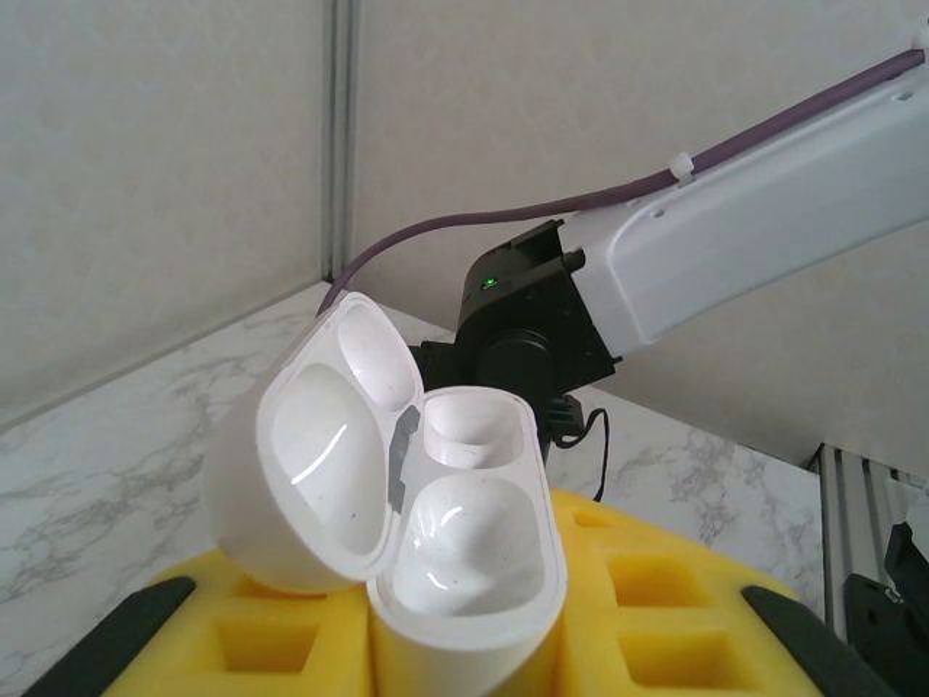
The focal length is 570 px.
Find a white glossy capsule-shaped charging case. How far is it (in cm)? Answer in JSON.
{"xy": [346, 478], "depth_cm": 6.3}
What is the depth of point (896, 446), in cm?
64.3
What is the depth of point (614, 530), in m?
0.071
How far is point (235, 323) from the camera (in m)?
0.735
